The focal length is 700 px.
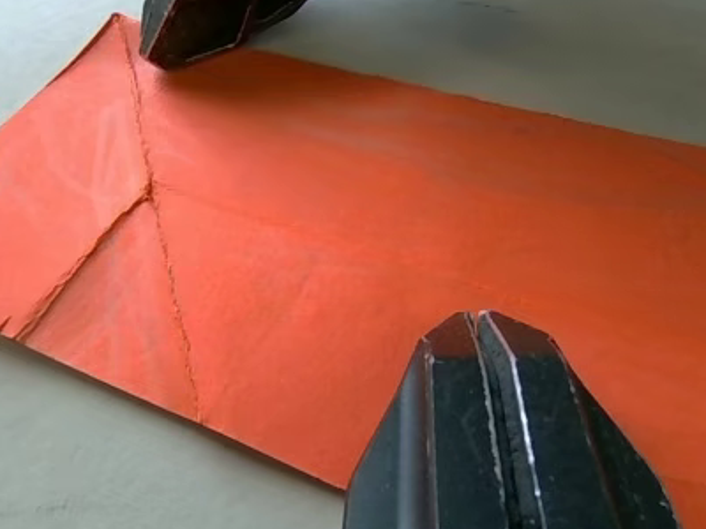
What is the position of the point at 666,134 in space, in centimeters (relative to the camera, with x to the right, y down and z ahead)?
(5.3, -2.2, 11.3)

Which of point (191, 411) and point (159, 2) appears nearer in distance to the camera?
point (191, 411)

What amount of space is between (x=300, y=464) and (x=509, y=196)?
5.5 centimetres

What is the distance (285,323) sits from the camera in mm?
108

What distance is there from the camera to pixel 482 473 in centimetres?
6.0

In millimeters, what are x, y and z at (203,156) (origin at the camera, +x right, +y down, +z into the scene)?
(-28, -20, 136)

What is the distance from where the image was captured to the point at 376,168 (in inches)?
4.93

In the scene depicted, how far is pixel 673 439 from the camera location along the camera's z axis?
8.4 centimetres

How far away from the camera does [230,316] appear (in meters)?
0.11

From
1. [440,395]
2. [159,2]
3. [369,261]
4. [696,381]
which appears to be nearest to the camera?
[440,395]

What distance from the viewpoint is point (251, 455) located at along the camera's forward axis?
0.328 feet

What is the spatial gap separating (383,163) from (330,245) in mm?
20

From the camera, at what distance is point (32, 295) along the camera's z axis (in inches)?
4.59

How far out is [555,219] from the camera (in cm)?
11.1

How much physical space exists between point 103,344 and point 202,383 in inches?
0.73

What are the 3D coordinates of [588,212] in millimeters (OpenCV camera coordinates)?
(39, -9, 111)

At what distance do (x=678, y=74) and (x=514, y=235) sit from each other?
0.151 feet

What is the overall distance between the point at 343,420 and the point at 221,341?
0.03 metres

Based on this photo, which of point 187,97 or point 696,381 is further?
point 187,97

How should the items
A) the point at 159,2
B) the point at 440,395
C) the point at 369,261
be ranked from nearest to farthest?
the point at 440,395 < the point at 369,261 < the point at 159,2

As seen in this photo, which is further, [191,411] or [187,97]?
[187,97]

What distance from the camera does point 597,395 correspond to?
0.09 m

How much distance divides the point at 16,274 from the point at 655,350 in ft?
0.33
